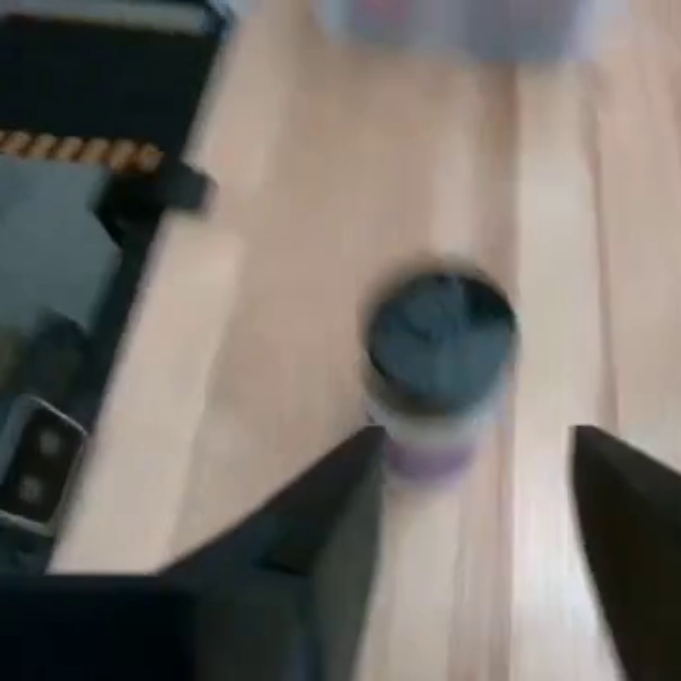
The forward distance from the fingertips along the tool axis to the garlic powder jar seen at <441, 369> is 5.9 cm.
